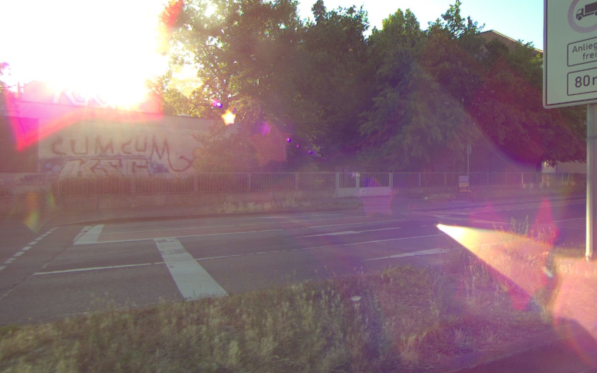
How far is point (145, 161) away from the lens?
2861 cm

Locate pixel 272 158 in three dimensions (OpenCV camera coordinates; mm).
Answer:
(-1234, -1320, 20500)

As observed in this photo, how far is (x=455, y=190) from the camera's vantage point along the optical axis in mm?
22813

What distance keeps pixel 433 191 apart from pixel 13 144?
25837 mm

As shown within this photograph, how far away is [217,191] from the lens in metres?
18.9

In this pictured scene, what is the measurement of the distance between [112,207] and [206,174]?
14.2ft

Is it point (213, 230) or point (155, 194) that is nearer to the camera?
point (213, 230)

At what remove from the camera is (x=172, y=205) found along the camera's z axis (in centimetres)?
1713

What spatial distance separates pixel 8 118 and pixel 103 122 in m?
4.60

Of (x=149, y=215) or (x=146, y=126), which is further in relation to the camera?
(x=146, y=126)

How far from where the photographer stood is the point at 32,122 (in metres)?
25.0

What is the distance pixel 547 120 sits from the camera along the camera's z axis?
2777 cm

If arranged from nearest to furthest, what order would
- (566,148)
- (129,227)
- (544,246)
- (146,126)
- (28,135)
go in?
(544,246) < (129,227) < (28,135) < (146,126) < (566,148)

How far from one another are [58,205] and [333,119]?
21726mm

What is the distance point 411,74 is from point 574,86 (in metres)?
21.8

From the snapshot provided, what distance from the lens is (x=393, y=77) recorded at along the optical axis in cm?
3000

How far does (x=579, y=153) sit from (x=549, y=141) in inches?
381

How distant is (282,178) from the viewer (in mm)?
20971

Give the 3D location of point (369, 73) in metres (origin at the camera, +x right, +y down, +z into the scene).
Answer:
(5.25, -8.06, 30.56)

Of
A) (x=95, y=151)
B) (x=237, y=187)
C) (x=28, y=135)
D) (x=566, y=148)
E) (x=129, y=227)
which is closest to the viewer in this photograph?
(x=129, y=227)

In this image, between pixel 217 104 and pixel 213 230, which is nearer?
pixel 213 230

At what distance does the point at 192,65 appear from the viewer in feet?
146

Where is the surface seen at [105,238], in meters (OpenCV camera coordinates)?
(-4.43, 1.13, 10.26)
